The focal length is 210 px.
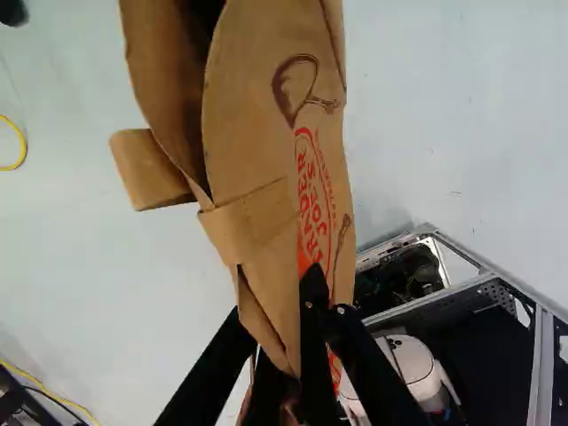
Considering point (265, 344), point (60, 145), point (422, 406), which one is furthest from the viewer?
point (60, 145)

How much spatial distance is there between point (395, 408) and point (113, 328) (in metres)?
1.176

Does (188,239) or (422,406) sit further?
(188,239)

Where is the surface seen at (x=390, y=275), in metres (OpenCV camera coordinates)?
(0.282, 0.153, 0.604)

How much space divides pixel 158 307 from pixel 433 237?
3.263ft

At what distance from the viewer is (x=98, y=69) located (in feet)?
1.806

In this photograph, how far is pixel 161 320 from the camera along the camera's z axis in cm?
84.5

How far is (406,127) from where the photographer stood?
0.592 meters

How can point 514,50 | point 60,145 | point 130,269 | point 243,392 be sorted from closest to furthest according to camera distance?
1. point 514,50
2. point 60,145
3. point 130,269
4. point 243,392

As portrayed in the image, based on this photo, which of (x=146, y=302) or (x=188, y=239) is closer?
(x=188, y=239)

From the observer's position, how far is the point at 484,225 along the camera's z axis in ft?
2.246

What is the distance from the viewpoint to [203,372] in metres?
0.091

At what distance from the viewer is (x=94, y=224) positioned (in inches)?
27.84

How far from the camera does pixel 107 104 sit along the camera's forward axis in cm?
58.0

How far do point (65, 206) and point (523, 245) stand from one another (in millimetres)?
1554

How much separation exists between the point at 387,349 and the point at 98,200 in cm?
90.4

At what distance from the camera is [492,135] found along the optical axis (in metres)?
0.594

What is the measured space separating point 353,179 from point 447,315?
41.0 centimetres

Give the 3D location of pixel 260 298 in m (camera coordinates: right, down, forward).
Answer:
(-0.017, 0.042, 0.115)

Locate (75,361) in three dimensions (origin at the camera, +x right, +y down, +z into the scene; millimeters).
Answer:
(-1010, 651, 942)

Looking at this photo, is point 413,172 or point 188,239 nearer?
point 413,172

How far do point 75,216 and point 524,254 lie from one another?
1543 millimetres

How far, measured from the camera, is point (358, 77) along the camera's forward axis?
55.2cm
